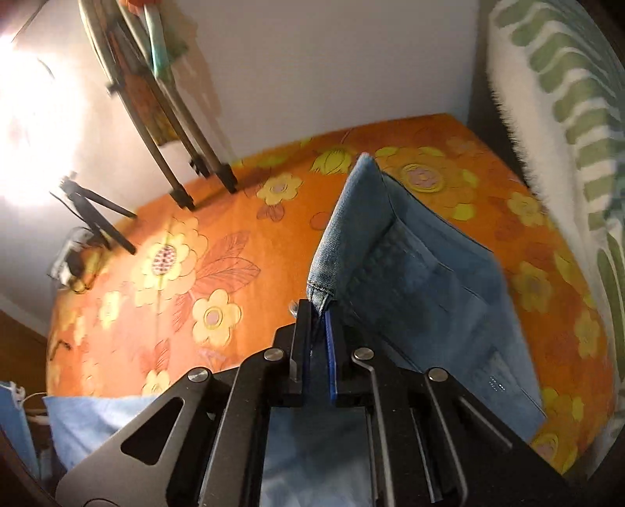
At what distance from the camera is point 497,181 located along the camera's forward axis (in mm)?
298

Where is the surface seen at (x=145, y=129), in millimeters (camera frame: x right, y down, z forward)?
(-229, -160, 239)

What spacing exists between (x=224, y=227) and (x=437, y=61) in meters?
0.469

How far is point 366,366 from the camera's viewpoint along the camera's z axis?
7.1cm

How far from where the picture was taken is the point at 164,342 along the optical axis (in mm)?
274

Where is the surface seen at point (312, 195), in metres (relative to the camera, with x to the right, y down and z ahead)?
(-0.004, -0.076, 0.351)

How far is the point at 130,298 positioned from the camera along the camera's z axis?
0.330 metres

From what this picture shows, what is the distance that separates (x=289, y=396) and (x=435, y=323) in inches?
6.44

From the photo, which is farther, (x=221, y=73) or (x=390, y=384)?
(x=221, y=73)

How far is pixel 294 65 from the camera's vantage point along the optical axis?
286 millimetres

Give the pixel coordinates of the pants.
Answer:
[406, 273]

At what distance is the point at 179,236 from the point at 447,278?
397mm

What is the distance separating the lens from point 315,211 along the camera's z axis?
0.333 metres

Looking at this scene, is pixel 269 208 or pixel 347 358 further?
pixel 269 208

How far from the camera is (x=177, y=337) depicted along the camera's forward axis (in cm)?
27.4

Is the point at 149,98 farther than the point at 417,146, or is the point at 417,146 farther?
the point at 417,146

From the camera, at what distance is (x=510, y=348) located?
16.0cm

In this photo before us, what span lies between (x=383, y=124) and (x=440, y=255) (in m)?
0.322
